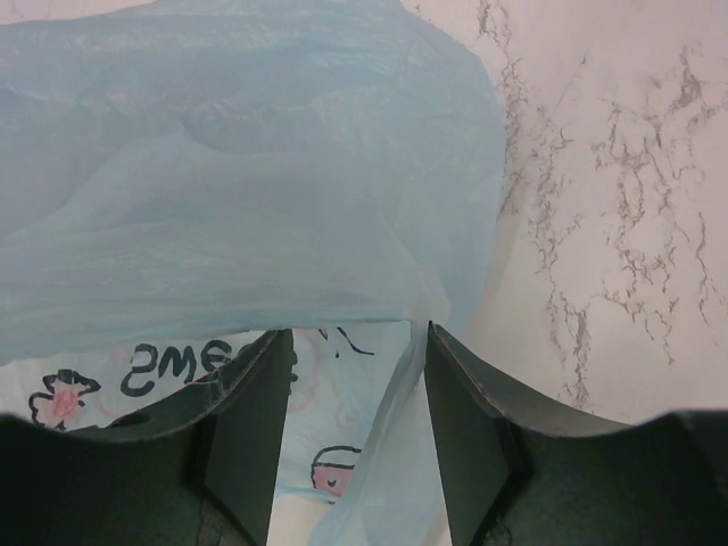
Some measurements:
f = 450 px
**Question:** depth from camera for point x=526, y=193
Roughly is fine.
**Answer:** 29 centimeters

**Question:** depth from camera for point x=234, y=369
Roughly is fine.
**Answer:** 10 centimeters

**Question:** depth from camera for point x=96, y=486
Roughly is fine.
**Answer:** 5 centimeters

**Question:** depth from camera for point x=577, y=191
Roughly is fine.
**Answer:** 29 centimeters

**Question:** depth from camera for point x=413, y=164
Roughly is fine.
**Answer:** 30 centimeters

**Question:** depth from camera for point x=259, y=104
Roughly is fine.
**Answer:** 31 centimeters

